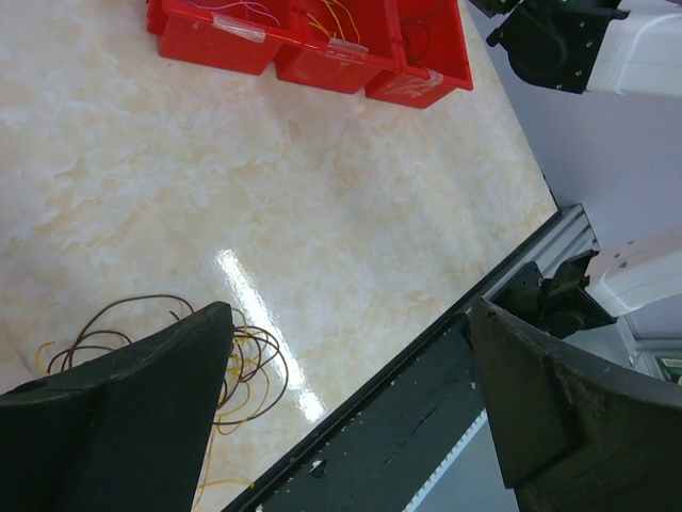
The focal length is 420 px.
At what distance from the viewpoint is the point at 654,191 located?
2.226ft

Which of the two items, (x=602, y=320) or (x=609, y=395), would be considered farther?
(x=602, y=320)

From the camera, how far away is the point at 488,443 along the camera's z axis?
1.740 ft

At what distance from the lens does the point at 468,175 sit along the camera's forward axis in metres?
0.61

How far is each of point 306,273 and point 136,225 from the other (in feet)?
0.54

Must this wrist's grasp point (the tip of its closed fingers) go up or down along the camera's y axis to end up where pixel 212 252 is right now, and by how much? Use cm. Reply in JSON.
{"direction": "up", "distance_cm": 2.3}

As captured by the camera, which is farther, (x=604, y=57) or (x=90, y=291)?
(x=90, y=291)

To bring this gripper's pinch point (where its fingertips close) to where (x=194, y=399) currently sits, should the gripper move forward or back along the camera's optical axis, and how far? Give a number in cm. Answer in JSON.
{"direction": "back", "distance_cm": 3.6}

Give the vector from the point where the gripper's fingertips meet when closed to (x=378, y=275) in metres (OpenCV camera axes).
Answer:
(0.037, 0.003, 0.335)

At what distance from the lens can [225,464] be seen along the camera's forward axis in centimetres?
35.7

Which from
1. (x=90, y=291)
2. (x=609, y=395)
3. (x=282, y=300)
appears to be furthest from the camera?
(x=282, y=300)

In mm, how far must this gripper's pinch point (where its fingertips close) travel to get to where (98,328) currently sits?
264

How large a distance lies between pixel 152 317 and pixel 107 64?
22.4 cm

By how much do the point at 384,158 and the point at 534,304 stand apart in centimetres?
26.6

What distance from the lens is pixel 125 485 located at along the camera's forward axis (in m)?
0.08

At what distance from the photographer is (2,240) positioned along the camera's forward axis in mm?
300

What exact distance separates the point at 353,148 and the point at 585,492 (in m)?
0.46

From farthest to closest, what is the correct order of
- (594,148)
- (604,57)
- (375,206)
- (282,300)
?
(594,148) → (375,206) → (282,300) → (604,57)

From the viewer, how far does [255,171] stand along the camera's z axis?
421mm

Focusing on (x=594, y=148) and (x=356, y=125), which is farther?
(x=594, y=148)

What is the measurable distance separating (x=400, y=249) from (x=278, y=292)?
0.559ft

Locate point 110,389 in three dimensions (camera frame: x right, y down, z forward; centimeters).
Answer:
(-4.3, 2.4, 7.5)

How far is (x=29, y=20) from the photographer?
334 mm

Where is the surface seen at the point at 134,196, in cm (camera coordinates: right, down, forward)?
(-18.1, -5.1, 35.5)

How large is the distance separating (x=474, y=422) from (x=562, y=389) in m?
0.49

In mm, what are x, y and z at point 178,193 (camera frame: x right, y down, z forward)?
(-152, -57, 376)

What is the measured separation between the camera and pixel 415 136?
559 millimetres
